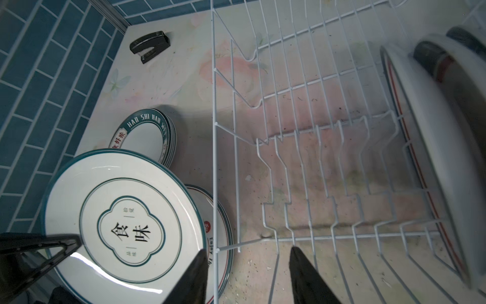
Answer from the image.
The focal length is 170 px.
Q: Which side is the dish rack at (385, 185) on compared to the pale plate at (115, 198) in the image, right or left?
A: Right.
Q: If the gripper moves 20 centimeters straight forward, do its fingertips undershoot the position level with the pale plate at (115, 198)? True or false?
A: False.
